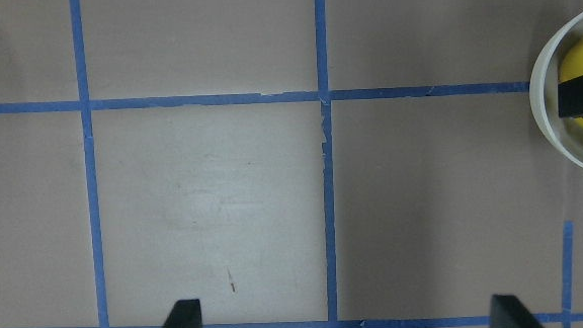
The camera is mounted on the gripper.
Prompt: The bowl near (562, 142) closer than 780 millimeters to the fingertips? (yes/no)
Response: yes

